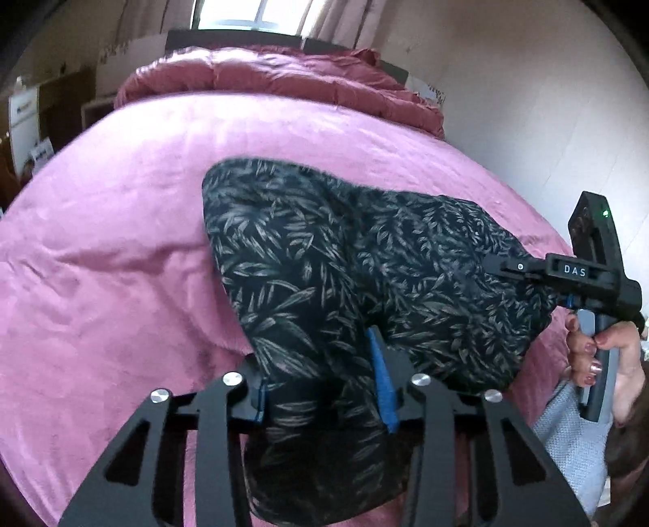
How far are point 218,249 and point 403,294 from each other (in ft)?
0.380

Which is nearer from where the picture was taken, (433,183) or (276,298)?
(276,298)

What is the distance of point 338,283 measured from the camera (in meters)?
0.123

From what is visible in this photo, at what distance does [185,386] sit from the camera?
0.106 meters

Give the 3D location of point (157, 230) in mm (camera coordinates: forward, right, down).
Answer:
(169, -134, -35)

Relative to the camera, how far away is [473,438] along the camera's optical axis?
0.184 feet

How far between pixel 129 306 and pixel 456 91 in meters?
2.837

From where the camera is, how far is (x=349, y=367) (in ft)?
0.331

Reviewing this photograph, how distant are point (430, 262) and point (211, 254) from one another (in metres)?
0.163

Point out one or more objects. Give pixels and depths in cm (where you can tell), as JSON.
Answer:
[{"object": "folded pants", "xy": [364, 264], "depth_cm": 16.8}, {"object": "pink bed cover", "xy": [122, 242], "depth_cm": 14.9}, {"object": "white wall", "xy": [548, 121]}, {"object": "rolled pink duvet", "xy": [275, 77], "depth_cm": 80.0}]

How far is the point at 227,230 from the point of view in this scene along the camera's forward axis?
135mm

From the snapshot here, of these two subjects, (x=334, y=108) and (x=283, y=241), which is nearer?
(x=283, y=241)

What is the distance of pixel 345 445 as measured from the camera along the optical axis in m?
0.081

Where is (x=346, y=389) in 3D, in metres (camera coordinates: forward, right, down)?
(0.095, 0.009, 0.048)

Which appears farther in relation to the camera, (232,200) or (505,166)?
(505,166)

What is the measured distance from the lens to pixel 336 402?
9.0 centimetres

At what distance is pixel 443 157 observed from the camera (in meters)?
0.729
